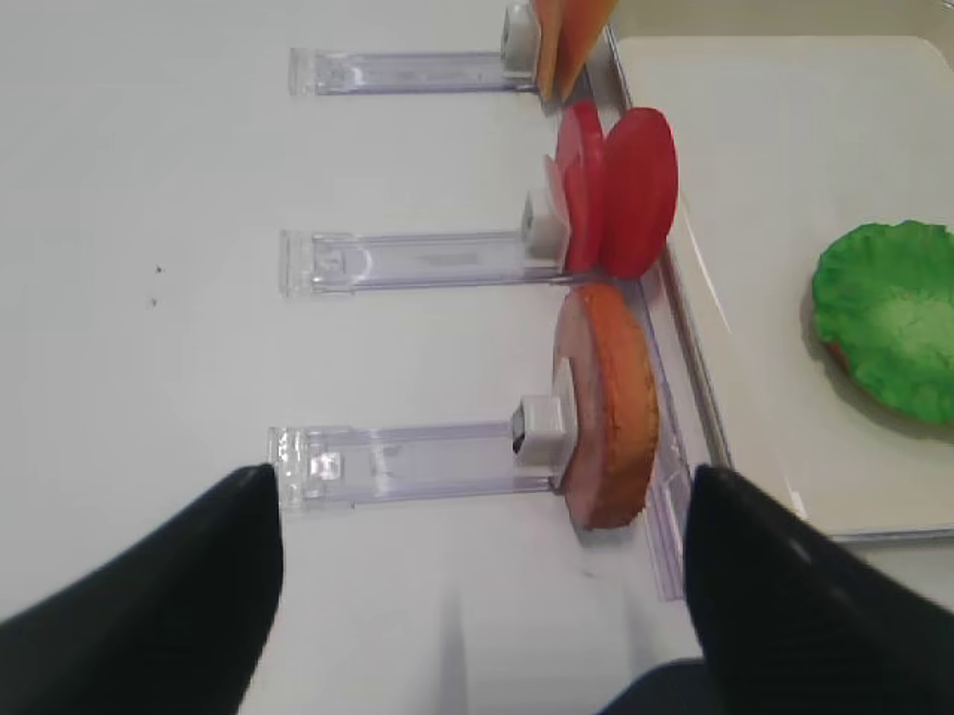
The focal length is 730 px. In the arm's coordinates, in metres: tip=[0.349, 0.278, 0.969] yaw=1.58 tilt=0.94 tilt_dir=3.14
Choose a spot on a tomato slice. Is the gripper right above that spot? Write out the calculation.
Tomato slice: pixel (641, 148)
Spot straight below the gripper: (470, 665)
Offset right in the picture ≈ 0.077 m
Offset up in the picture ≈ 0.201 m
Picture right, in the arm's axes = (cos(yaw), sin(yaw)) = (cos(1.58), sin(1.58)) = (-0.009, 1.000)
Picture up, in the arm's axes = (-sin(yaw), cos(yaw)) = (-1.000, -0.009)
Move = offset right × picture right + offset up × picture up = 0.077 × (-0.009, 1.000) + 0.201 × (-1.000, -0.009) = (-0.202, 0.075) m
Target = tip + move = (0.349, 0.278) + (-0.202, 0.075) = (0.147, 0.353) m
Distance to move = √((-0.202)² + 0.075²) = 0.215 m
Lined up (within 0.02 m)? 0.215 ≥ 0.02, so no
